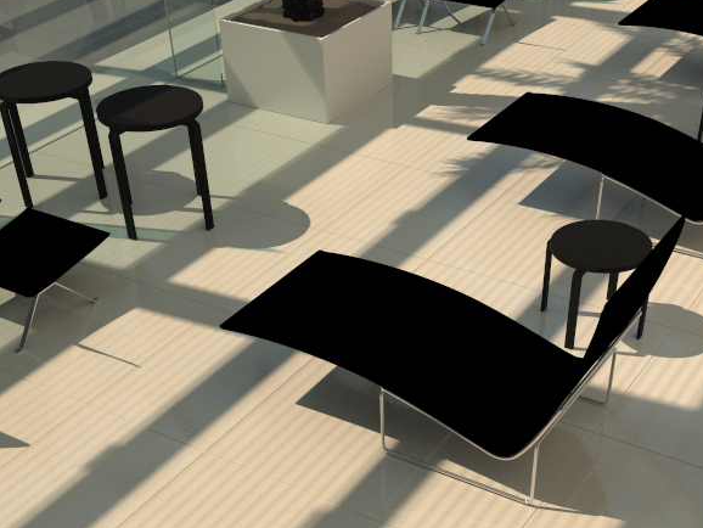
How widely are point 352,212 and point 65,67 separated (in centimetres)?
223

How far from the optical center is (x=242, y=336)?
20.7 feet

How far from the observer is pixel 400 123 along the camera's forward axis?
8.93 meters

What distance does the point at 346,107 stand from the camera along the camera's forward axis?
9139mm

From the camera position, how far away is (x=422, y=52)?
10296 millimetres

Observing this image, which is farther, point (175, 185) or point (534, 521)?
point (175, 185)

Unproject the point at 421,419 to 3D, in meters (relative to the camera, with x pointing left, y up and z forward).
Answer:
(-0.37, -0.79, 5.53)

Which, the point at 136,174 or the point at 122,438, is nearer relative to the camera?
the point at 122,438

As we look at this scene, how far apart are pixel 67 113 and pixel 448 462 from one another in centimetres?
508

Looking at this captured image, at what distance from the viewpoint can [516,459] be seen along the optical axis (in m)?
5.21

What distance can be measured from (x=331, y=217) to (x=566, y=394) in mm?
3351

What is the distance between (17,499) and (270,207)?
3.22 metres

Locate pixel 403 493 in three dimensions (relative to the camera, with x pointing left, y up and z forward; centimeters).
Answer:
(-25, -108, 501)

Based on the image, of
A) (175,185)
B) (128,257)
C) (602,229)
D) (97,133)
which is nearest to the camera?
(602,229)

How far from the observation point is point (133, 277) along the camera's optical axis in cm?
694

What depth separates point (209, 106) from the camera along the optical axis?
938 centimetres

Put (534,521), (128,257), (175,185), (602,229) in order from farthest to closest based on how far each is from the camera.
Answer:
(175,185)
(128,257)
(602,229)
(534,521)

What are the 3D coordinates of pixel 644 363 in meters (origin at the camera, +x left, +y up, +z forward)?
(-1.62, -0.54, 5.90)

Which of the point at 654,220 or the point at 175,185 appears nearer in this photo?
the point at 654,220

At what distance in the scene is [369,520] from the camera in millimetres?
4855

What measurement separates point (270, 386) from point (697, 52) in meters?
5.99

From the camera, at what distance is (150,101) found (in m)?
7.34

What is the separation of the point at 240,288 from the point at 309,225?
0.90 meters
